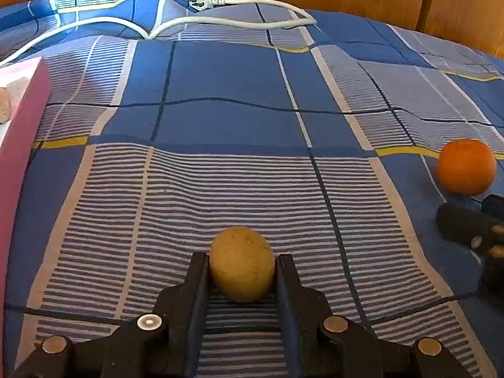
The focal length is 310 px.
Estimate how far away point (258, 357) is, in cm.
9.8
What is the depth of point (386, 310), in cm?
11.1
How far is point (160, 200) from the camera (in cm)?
14.9
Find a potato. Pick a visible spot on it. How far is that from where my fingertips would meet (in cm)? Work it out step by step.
Where the fingertips would meet: at (239, 262), depth ≈ 13.1 cm
Potato: at (243, 270), depth ≈ 10.5 cm
Ahead = object depth - fingertip depth = 10.5 - 13.1 = -2.6 cm
Right of the fingertips ≈ 0.1 cm
Down from the fingertips ≈ -0.4 cm
Total distance = √(ahead² + right² + down²) = √((-2.6)² + 0.1² + (-0.4)²) = 2.6 cm
